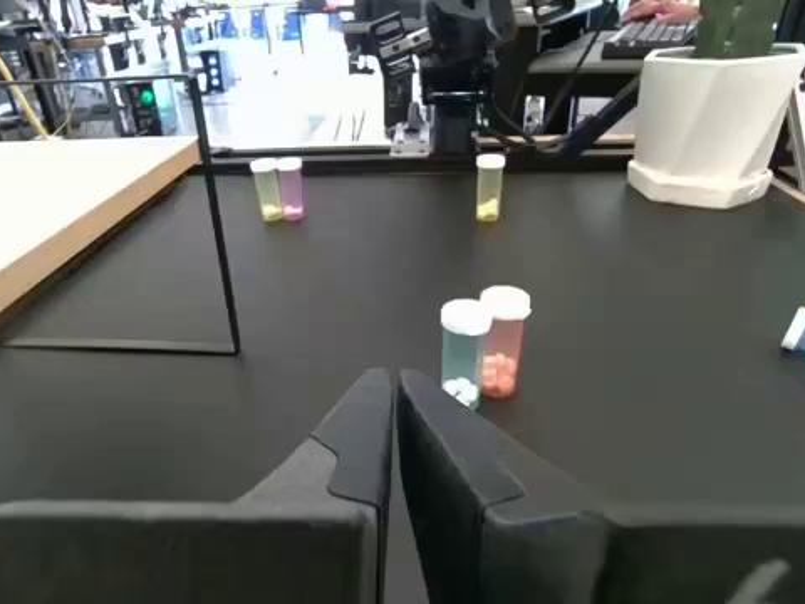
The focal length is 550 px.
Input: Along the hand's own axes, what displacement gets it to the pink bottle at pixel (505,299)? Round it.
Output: Right: 3 inches, down: 2 inches, forward: 8 inches.
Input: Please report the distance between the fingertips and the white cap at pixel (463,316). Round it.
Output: About 8 inches.
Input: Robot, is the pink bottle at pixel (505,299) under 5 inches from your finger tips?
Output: No.
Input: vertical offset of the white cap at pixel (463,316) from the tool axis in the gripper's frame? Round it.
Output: Down: 2 inches.
